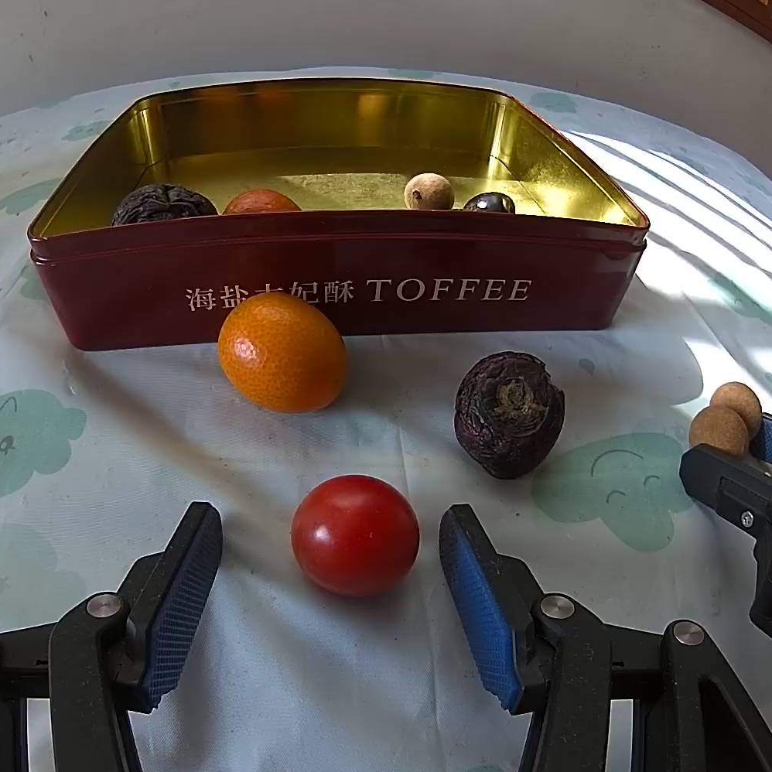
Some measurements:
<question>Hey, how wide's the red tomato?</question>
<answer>2.9 centimetres</answer>
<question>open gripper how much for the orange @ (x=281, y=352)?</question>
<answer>3.9 centimetres</answer>
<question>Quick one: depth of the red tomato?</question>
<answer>9.9 centimetres</answer>
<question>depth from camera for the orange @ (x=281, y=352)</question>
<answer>13.1 centimetres</answer>
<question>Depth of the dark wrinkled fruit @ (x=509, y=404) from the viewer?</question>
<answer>12.9 centimetres</answer>
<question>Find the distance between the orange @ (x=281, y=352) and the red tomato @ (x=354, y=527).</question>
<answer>5.4 centimetres</answer>
